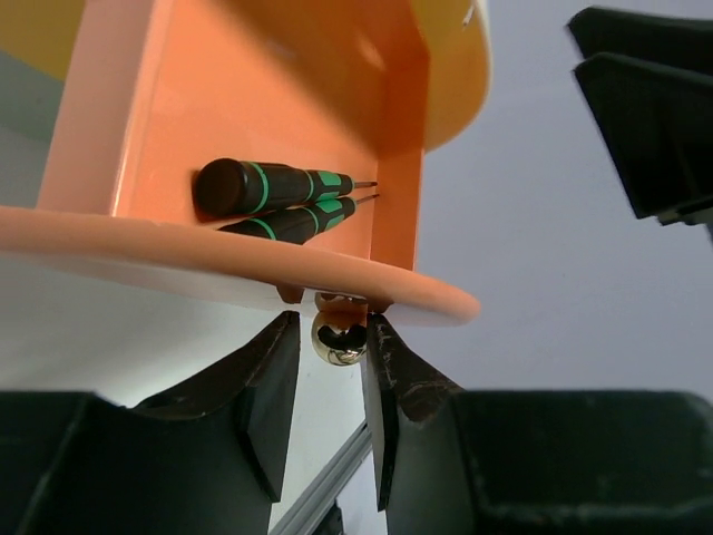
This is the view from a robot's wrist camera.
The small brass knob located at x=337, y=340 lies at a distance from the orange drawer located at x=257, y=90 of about 9.1 cm.
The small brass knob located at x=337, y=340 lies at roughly 12.6 cm from the camera.
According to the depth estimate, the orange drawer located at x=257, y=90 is 15.2 cm from the camera.
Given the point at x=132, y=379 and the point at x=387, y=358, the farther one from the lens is the point at x=132, y=379.
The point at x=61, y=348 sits 26.4 cm from the camera.
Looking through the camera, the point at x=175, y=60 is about 12.1 cm away.
